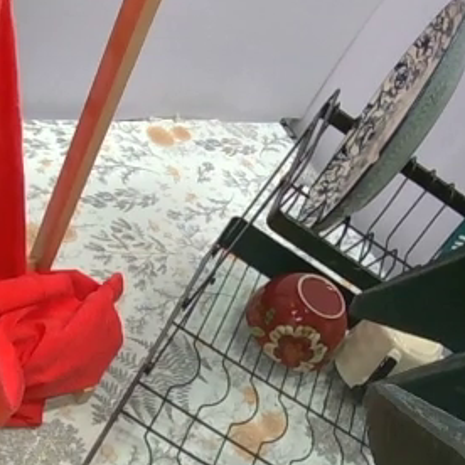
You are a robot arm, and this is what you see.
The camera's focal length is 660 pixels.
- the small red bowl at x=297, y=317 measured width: 10 cm
